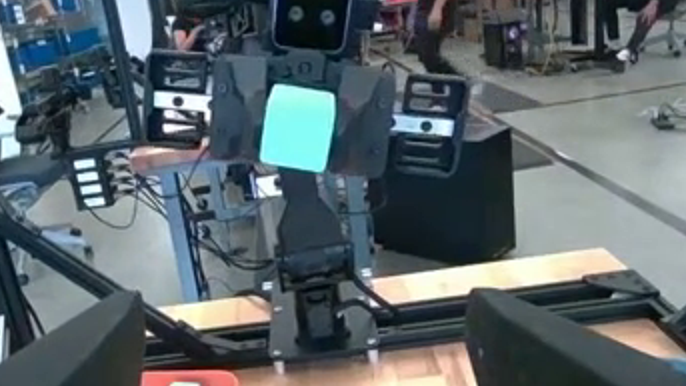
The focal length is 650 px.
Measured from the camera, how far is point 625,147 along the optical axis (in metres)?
4.057

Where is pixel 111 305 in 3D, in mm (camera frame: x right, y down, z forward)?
(-35, 17, 93)

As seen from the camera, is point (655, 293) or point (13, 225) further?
point (655, 293)

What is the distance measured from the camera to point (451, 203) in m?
2.658

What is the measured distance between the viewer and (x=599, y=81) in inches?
223.21

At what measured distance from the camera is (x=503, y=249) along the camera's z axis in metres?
2.768

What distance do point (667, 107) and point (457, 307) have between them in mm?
4445

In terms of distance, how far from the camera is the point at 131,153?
198.2 centimetres

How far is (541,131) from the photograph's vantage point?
15.037 ft

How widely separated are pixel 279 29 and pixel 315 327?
42.9 cm

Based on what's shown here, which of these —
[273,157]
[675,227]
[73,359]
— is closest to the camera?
[73,359]

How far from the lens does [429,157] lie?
42.2 cm

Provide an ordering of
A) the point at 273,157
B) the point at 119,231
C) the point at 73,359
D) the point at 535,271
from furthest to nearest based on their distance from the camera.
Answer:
the point at 119,231, the point at 535,271, the point at 273,157, the point at 73,359

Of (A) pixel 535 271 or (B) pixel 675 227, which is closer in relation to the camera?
(A) pixel 535 271

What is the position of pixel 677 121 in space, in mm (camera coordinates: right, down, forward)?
(2063, -448, 4364)

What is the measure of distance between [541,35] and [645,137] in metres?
2.044

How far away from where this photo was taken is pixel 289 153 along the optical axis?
1.016 ft

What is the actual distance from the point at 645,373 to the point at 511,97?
18.614 ft

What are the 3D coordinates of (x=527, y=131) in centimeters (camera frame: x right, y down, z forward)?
(122.8, -42.0, 462.6)

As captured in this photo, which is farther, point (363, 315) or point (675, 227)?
point (675, 227)

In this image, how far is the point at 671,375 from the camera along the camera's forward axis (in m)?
0.078

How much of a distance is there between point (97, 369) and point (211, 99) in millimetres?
331

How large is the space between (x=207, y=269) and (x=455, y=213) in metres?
1.010
